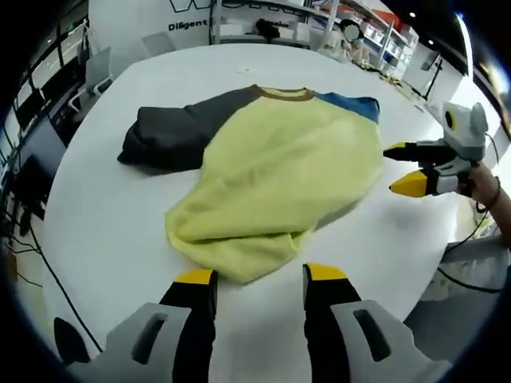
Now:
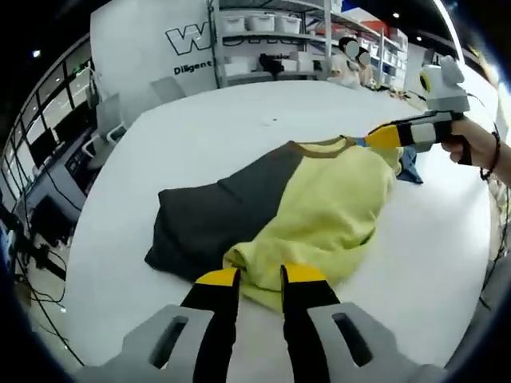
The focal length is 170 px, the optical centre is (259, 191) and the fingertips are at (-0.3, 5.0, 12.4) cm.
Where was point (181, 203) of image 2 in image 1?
[153, 118]
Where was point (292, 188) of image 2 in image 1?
[242, 116]
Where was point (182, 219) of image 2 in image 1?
[151, 128]
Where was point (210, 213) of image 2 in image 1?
[173, 124]
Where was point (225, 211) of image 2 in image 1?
[185, 123]
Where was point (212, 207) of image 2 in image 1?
[175, 121]
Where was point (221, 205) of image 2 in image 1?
[182, 121]
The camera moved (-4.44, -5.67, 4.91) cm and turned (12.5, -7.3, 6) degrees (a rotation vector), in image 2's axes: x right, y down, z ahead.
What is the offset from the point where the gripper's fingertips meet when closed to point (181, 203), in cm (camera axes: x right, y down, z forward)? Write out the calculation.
In image 1: (153, 118)
Lens distortion: too large to triangulate
Estimated depth ~ 16.7 cm
Right of the camera ~ -8.3 cm
Down from the camera ~ 1.4 cm
Offset = (right, down, depth) - fingertips = (-8.3, 1.4, 16.7) - (-0.3, 5.0, 12.4) = (-8.0, -3.6, 4.3) cm
If I closed now, would that point be between the fingertips? no
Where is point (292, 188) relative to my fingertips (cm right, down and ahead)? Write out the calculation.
In image 1: (242, 116)
Lens distortion: too large to triangulate
Estimated depth ~ 21.1 cm
Right of the camera = (x - centre x) * depth / focal length = (292 - 259) * 21.1 / 170 = 4.1 cm
Down from the camera = (y - centre y) * depth / focal length = (188 - 191) * 21.1 / 170 = -0.4 cm
Offset = (right, down, depth) - fingertips = (4.1, -0.4, 21.1) - (-0.3, 5.0, 12.4) = (4.4, -5.4, 8.7) cm
If I closed now, would that point be between the fingertips? no
